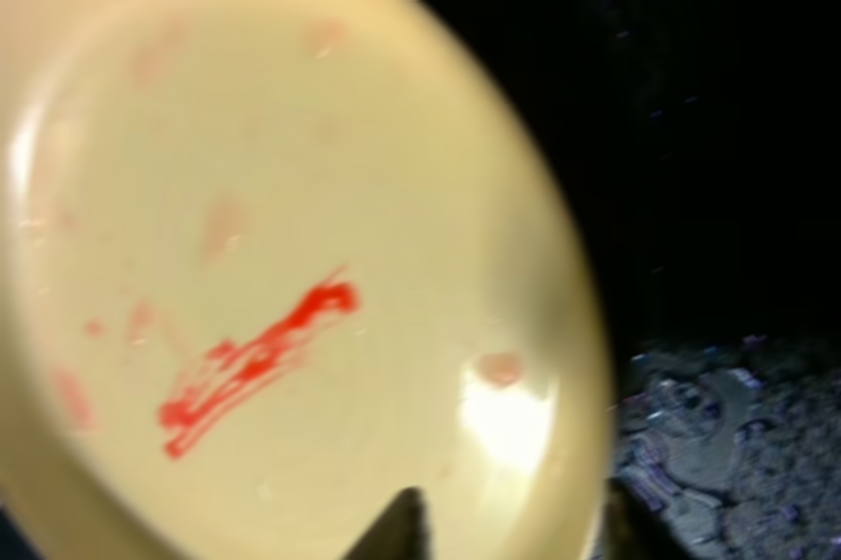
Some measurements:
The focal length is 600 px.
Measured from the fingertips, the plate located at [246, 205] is 92 mm away.
